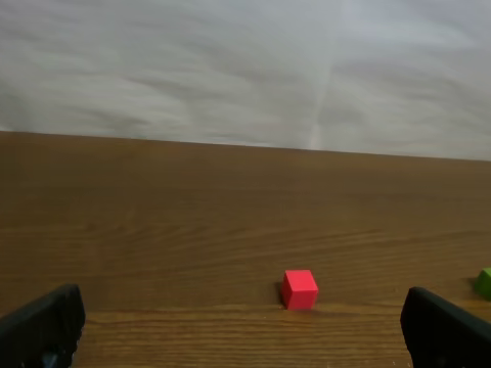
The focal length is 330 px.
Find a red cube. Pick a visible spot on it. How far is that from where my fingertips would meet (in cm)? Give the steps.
Where the fingertips would meet: at (239, 307), depth: about 9.6 cm
Red cube: at (299, 285), depth: about 31.2 cm
Ahead = object depth - fingertip depth = 31.2 - 9.6 = 21.6 cm
Right of the fingertips: about 5.7 cm
Down from the fingertips: about 5.9 cm
Distance = sqrt(ahead^2 + right^2 + down^2) = sqrt(21.6^2 + 5.7^2 + 5.9^2) = 23.1 cm
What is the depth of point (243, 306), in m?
0.32
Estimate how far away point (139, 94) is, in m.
0.59
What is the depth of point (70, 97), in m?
0.58
